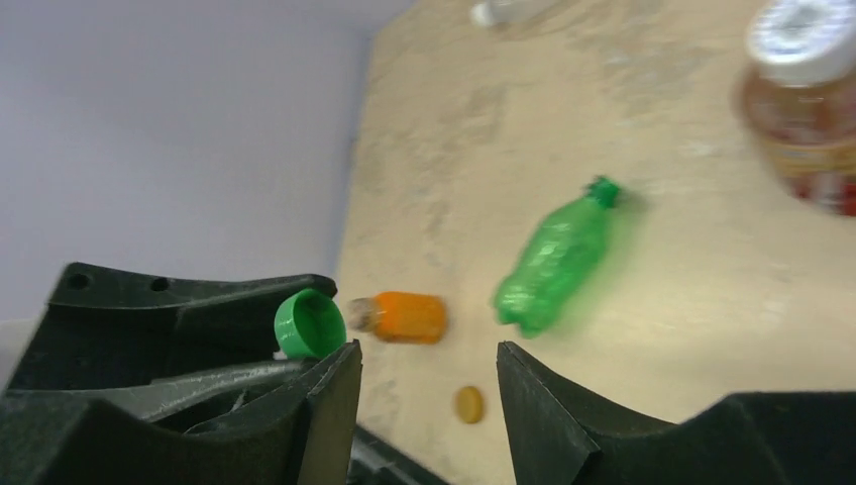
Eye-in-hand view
position of the bottle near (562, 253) wrt camera, x right, y down, z forward, units centimetres? Answer: (11.0, 0.5, 37.8)
